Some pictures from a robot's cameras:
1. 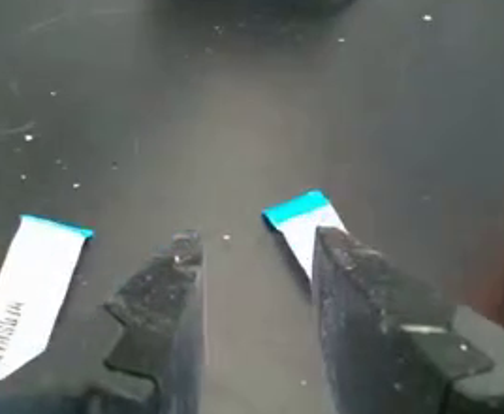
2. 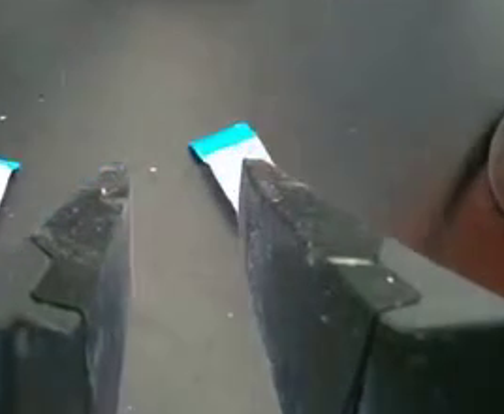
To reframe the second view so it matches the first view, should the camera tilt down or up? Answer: Up.
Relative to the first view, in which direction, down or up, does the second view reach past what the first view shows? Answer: Down.
